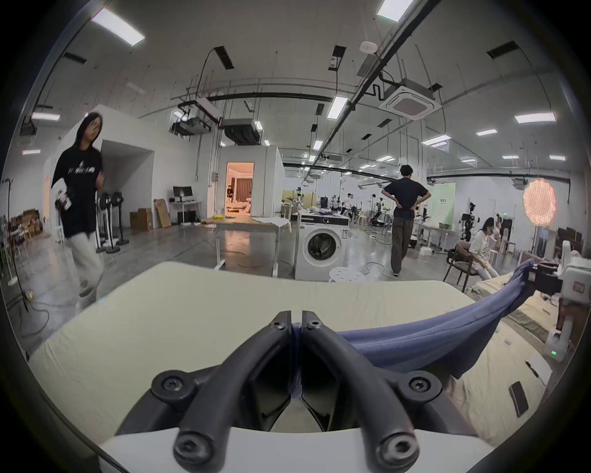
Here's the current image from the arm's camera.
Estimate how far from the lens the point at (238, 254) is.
around 2932 mm
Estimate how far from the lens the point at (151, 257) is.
around 2198 mm
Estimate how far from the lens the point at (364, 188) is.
around 7736 mm
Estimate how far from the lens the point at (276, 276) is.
around 2093 mm
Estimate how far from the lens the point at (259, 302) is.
around 701 mm
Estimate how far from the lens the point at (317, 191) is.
around 7781 mm
